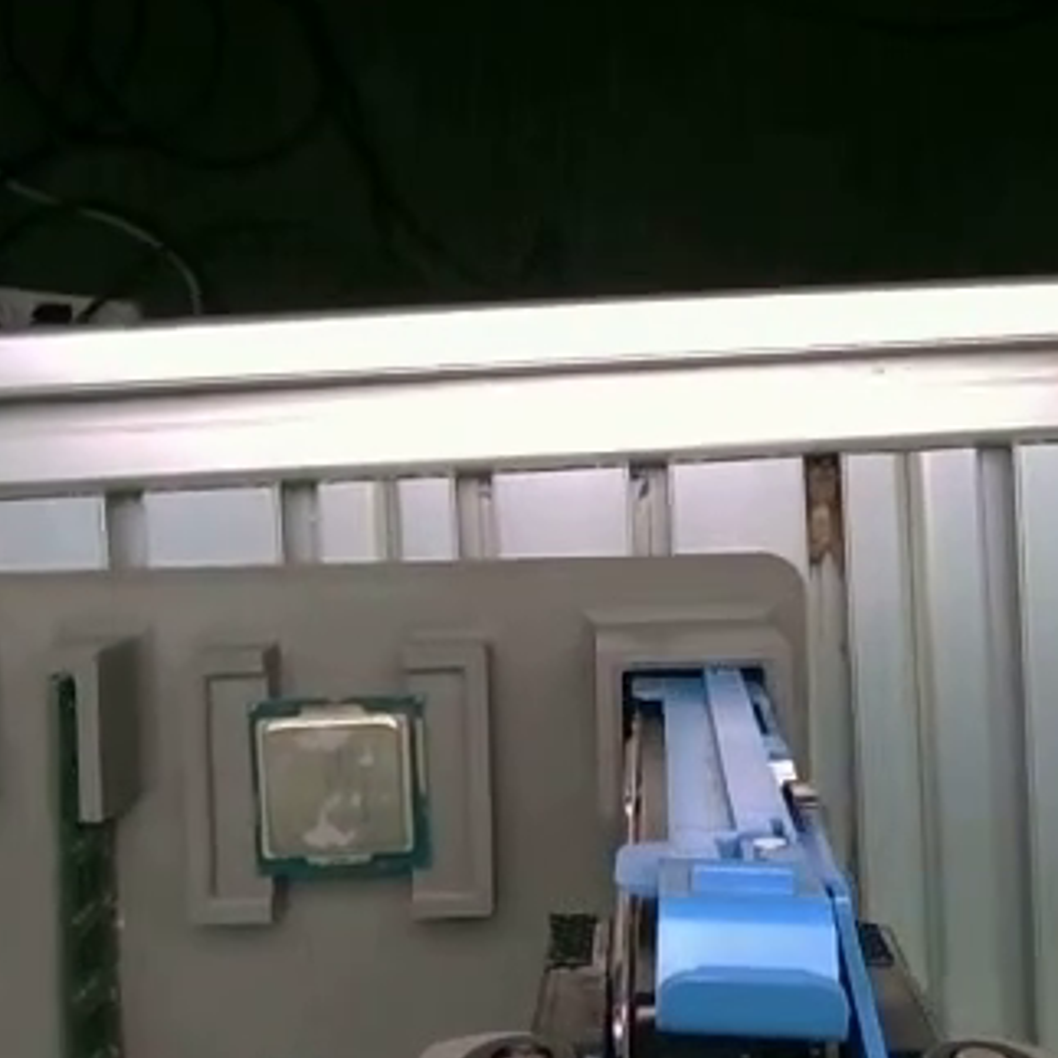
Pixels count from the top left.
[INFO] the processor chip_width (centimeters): 3.5
